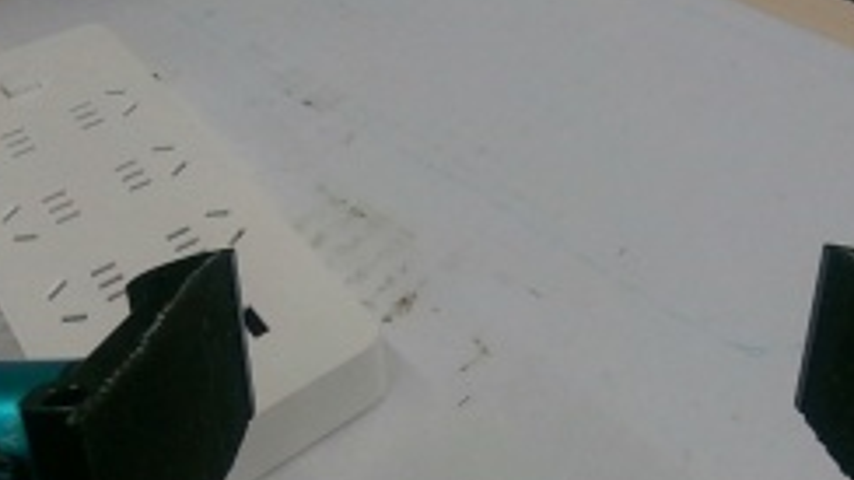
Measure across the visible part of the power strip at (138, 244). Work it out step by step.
Actual size ≈ 9.1 cm
Endpoints: (23, 343), (237, 162)
Apparent size = √((237 - 23)² + (343 - 162)²) = 280 px
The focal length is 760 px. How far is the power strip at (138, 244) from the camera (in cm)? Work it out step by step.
Depth = focal length × actual size / apparent size = 760 × 9.1 / 280 = 24.7 cm
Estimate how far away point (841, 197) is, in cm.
30.2
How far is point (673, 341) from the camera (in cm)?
25.7
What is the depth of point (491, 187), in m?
0.303
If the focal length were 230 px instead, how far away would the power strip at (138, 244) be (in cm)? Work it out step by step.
Depth = focal length × actual size / apparent size = 230 × 9.1 / 280 = 7.5 cm
